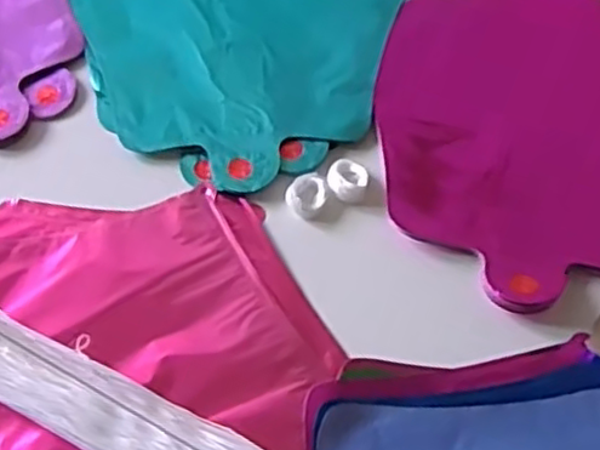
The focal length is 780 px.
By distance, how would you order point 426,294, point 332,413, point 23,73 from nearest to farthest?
point 332,413 < point 426,294 < point 23,73

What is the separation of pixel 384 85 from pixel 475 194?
0.097 m

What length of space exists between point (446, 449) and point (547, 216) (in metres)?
0.157

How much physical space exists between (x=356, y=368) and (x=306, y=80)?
20.4 cm

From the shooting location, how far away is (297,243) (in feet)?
1.581

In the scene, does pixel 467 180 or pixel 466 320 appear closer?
pixel 466 320

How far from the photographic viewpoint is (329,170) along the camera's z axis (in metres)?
0.500

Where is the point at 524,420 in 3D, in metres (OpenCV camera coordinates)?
(0.121, 0.107, 0.432)

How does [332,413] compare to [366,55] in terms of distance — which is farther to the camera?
[366,55]

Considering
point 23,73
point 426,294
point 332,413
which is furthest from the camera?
point 23,73

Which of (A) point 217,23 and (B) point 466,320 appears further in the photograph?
(A) point 217,23

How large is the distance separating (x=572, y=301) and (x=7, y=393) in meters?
0.326

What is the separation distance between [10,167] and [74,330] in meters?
0.130

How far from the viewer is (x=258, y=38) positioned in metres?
0.556

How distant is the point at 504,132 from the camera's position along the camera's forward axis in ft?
1.714

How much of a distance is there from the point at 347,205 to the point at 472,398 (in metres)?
0.138

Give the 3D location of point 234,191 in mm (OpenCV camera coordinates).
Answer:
(-42, -21, 492)

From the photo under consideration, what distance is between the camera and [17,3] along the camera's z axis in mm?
563

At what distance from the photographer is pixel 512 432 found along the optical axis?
1.408 feet

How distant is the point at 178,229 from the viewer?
0.478 m

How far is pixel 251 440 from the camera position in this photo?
41.3 centimetres

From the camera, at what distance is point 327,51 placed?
55.0 cm

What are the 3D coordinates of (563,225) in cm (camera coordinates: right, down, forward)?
(15.5, 0.1, 48.6)
